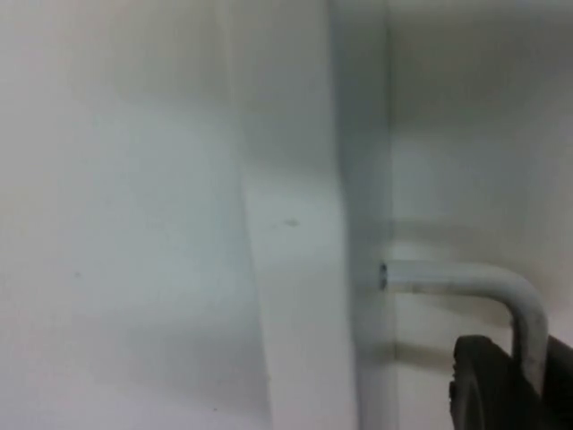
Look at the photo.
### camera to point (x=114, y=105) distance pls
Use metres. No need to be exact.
0.15

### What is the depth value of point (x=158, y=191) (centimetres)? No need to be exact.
15

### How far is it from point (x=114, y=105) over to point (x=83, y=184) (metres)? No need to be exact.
0.03

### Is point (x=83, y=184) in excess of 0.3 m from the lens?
No.

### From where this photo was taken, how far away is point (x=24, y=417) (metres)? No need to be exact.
0.21

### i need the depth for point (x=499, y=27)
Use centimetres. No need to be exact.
11

